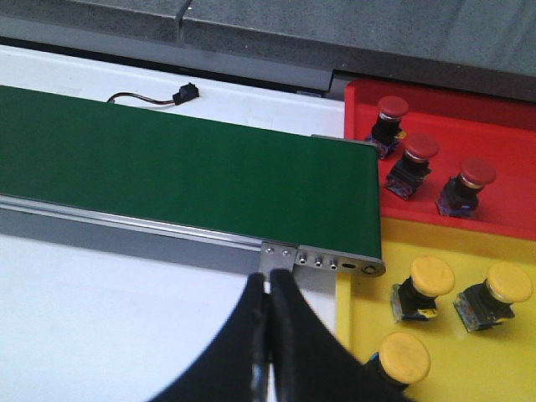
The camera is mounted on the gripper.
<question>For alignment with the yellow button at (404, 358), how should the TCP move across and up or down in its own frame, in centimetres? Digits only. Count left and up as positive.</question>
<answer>-10.0, -15.4</answer>
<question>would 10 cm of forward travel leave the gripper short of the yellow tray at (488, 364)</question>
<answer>Yes.</answer>
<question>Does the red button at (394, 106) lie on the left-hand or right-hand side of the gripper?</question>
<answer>right</answer>
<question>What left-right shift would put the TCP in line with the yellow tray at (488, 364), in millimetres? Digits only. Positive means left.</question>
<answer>-203</answer>
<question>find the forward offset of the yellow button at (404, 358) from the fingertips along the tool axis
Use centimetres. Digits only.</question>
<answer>15.0</answer>
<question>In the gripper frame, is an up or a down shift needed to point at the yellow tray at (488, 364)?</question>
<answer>down</answer>
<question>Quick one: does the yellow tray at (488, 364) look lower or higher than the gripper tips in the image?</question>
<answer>Lower.</answer>
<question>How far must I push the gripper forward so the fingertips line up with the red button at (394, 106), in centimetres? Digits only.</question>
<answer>41.2</answer>
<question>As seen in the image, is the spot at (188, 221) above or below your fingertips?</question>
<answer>Above.</answer>
